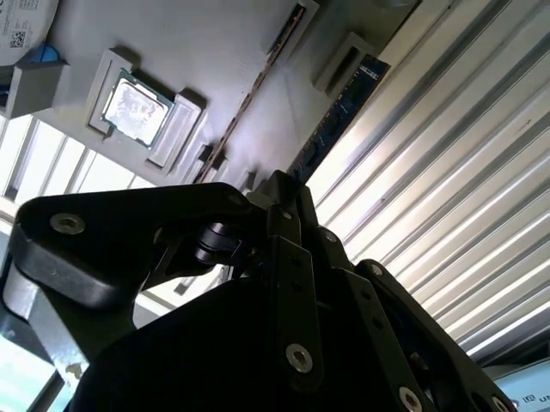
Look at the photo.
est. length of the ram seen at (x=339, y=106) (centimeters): 5.7
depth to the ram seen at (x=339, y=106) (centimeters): 13.5
